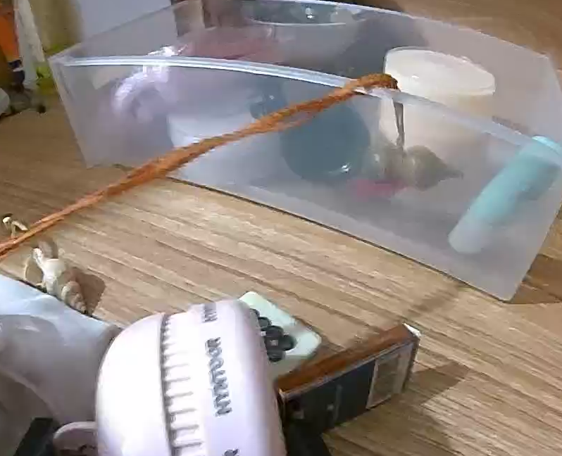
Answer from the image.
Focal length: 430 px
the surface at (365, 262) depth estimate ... 18.8 centimetres
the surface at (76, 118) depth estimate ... 23.4 centimetres
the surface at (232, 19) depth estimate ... 32.0 centimetres
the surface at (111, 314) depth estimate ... 16.4 centimetres
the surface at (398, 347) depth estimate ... 12.3 centimetres
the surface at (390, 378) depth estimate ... 12.8 centimetres
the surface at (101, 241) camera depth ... 20.1 centimetres
